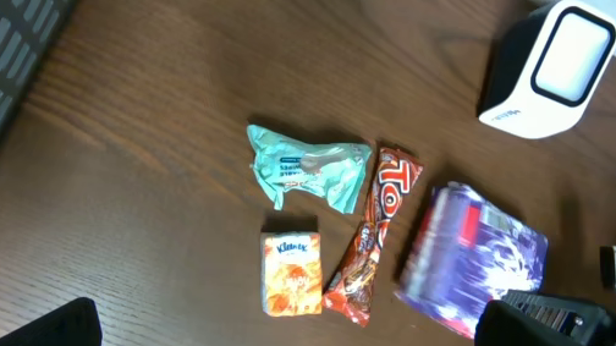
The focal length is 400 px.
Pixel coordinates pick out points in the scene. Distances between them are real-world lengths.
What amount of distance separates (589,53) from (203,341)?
1.522 feet

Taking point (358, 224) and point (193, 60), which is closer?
point (193, 60)

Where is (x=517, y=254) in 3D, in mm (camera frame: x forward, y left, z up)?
(392, -202, -79)

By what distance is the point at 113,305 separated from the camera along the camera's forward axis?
33.4 centimetres

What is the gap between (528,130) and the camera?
0.453m

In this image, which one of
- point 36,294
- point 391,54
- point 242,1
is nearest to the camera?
point 36,294

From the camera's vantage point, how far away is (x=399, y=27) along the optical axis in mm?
436

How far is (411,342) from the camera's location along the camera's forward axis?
1.389 feet

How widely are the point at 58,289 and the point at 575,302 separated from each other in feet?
1.515

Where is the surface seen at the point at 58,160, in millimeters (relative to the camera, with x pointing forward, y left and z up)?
(326, 214, 11)

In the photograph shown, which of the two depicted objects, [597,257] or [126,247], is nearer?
[126,247]

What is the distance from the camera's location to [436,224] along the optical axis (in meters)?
0.393

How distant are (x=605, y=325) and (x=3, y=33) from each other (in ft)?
1.702

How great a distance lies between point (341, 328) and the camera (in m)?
0.400

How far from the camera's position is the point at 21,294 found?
312 mm

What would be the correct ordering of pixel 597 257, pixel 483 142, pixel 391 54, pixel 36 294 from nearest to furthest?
pixel 36 294, pixel 391 54, pixel 483 142, pixel 597 257

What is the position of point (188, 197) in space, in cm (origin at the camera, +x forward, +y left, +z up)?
(35.9, 11.0, -2.2)

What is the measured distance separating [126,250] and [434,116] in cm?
34.2

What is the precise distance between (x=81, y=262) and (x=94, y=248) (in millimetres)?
15

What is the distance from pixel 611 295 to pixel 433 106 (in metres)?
0.341

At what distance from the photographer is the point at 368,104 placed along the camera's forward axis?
16.54 inches

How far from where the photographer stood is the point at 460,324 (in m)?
0.378

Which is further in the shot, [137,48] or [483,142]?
[483,142]
